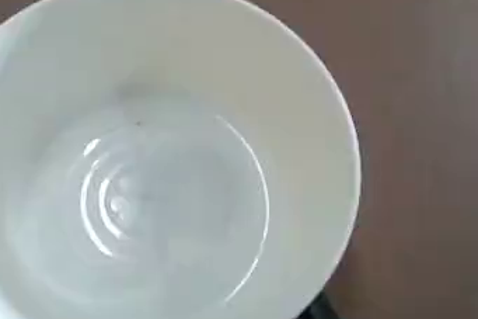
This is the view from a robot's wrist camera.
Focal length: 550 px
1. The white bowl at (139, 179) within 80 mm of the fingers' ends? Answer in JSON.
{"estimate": true}
